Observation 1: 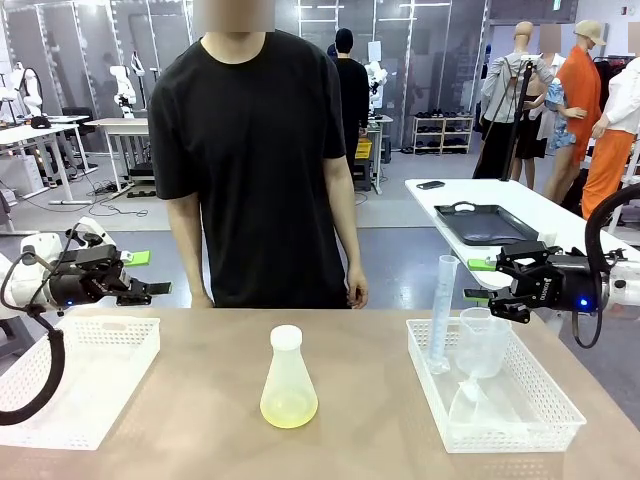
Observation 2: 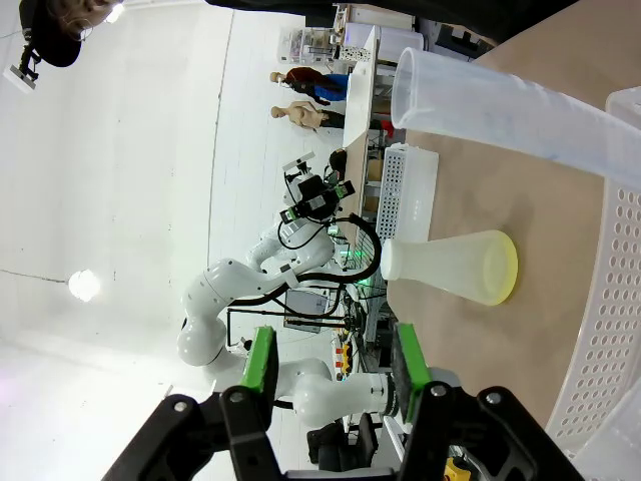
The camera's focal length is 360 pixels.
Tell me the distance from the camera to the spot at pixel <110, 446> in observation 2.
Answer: It's about 2.56m away.
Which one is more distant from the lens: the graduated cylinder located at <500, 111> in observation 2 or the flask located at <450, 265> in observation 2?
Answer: The flask.
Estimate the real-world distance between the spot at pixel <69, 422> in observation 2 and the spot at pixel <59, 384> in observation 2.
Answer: About 0.62m apart.
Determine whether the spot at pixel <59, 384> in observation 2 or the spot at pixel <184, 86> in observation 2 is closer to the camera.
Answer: Should be the spot at pixel <59, 384> in observation 2.
